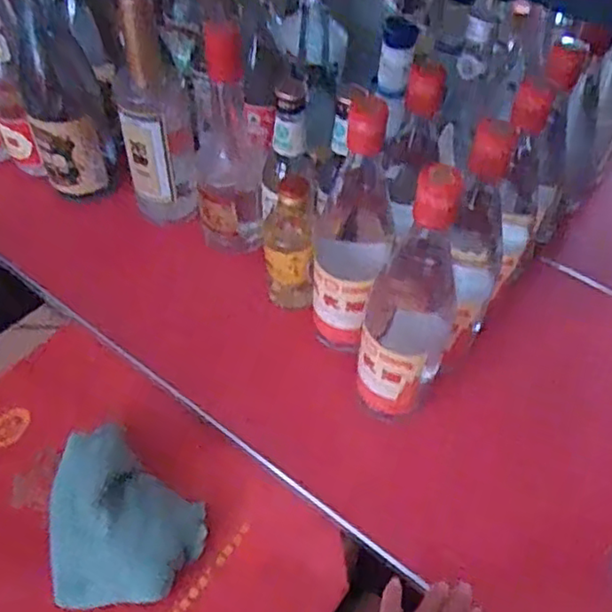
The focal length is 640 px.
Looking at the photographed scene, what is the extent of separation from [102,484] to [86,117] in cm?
41.4

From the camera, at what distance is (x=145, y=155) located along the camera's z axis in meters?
0.676

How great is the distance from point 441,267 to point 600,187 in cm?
49.4

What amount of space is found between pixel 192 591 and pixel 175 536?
45 millimetres

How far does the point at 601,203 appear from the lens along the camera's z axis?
83.9 centimetres

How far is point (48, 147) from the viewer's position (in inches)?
28.52

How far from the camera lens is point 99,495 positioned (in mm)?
498

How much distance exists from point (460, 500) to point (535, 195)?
29.5cm

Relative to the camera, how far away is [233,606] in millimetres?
516

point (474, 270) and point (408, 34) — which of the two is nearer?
point (474, 270)

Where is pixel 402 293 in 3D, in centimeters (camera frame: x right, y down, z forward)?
(7.4, -1.0, 48.9)

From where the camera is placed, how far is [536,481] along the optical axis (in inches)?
23.65

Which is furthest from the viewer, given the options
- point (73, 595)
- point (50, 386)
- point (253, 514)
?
point (50, 386)

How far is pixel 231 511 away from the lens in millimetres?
552

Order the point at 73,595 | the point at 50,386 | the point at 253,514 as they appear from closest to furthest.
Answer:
the point at 73,595, the point at 253,514, the point at 50,386

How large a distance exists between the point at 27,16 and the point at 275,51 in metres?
0.247

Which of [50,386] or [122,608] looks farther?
[50,386]

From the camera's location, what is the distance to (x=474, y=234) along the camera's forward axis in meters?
0.496

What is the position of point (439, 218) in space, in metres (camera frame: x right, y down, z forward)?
(0.090, -0.059, 0.430)

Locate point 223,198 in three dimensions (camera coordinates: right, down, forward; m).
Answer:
(-0.087, -0.114, 0.672)

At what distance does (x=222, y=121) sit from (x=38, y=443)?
0.352 meters

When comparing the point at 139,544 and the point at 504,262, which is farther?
the point at 504,262

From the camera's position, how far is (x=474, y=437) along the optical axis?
0.627 m
